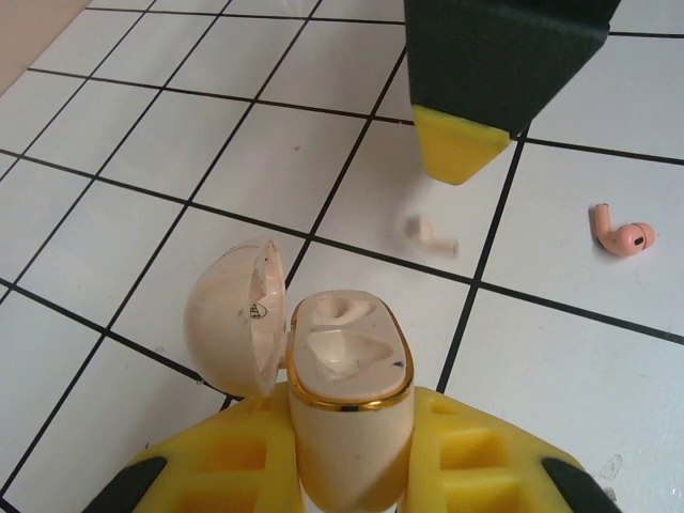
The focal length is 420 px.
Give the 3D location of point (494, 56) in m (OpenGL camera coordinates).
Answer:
(0.044, 0.058, -0.121)

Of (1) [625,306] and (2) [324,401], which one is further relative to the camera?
(1) [625,306]

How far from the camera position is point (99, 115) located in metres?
0.373

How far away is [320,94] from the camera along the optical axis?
31.6 centimetres

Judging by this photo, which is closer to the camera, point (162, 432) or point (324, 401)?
point (324, 401)

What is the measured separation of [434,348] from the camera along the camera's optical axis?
0.210 meters

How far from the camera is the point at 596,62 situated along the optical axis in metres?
0.268

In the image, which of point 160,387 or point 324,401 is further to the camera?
point 160,387

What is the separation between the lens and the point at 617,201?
0.728 ft

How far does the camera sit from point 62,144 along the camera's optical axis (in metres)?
0.366

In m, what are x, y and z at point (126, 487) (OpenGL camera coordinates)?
(-0.029, -0.031, -0.056)

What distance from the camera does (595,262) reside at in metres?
0.210

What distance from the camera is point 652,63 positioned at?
257 mm

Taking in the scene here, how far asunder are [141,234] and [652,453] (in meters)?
0.308

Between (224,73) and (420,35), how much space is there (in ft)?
0.919

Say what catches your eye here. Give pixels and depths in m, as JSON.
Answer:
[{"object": "small cream oval charging case", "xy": [347, 358], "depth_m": 0.080}]

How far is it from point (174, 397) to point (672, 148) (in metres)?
0.305
